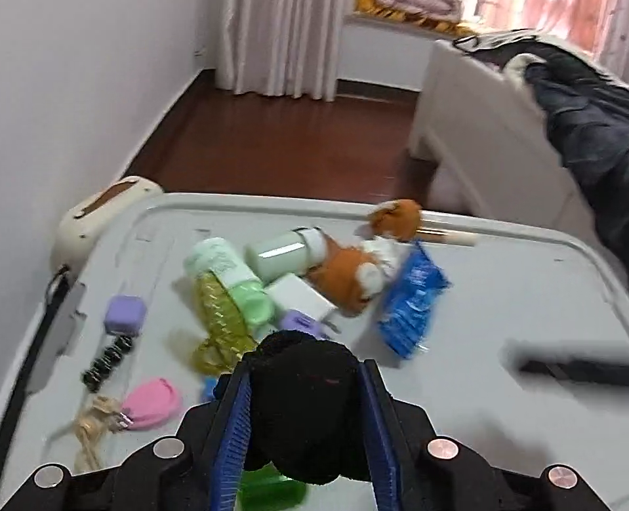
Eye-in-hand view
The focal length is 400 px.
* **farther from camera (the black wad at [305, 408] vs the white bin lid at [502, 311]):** white bin lid
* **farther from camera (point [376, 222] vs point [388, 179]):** point [388, 179]
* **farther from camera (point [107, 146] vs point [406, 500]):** point [107, 146]
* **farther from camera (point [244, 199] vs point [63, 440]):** point [244, 199]
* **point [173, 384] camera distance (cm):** 26.7
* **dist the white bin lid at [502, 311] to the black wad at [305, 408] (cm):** 32.6
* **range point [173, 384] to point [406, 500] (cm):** 24.0
